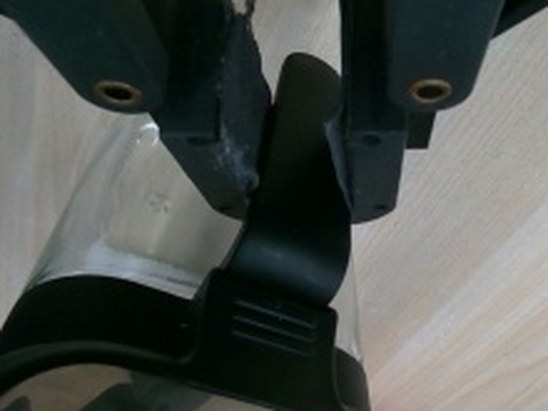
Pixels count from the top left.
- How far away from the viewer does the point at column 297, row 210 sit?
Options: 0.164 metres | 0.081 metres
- 0.081 metres
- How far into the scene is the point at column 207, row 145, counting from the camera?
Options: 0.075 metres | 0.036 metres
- 0.075 metres
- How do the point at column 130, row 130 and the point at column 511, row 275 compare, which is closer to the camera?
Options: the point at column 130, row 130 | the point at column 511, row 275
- the point at column 130, row 130
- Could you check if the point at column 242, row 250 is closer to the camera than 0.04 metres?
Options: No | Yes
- No
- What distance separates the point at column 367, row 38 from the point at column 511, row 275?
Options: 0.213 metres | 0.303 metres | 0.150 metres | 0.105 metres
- 0.150 metres
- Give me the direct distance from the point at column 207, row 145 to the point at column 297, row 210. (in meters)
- 0.016 metres.
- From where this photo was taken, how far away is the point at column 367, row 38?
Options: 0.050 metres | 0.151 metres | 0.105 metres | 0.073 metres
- 0.073 metres
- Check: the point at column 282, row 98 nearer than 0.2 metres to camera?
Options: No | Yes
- Yes
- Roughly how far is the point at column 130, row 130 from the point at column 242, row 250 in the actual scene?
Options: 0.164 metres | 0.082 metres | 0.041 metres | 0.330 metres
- 0.082 metres
